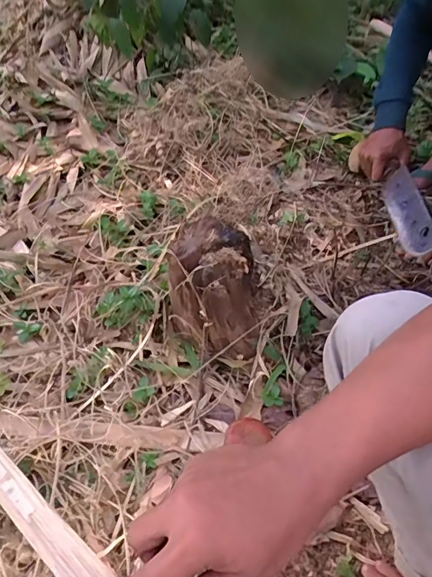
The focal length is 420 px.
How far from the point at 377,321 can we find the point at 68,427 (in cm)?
57.4

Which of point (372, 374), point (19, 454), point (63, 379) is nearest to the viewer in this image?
point (372, 374)

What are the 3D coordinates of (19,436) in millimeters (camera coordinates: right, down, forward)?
(-337, 254, 721)

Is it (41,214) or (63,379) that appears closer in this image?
(63,379)

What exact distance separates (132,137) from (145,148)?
0.06 metres

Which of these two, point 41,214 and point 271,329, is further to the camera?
point 41,214

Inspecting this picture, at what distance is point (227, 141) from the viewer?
1150 millimetres

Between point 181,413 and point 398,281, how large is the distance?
0.48 meters

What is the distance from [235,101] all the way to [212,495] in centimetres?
109.6

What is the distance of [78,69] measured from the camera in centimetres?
142.2

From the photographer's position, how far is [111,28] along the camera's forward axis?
109.2cm

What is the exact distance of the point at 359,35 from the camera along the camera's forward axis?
1.45 metres

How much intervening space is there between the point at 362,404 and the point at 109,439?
0.54 metres

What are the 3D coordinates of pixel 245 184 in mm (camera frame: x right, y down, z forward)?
(73, -255, 1028)

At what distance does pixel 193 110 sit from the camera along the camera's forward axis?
46.49 inches

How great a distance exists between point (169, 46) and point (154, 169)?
20.70 inches

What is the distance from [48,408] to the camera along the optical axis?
738 mm

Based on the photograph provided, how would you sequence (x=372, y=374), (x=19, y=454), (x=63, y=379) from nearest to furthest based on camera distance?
(x=372, y=374) → (x=19, y=454) → (x=63, y=379)

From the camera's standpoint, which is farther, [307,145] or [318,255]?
[307,145]

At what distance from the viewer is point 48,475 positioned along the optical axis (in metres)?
0.69

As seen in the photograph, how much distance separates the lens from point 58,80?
4.472ft

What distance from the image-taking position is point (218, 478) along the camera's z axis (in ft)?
0.90

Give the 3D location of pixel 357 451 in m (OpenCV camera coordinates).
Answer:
(0.093, 0.106, 0.275)
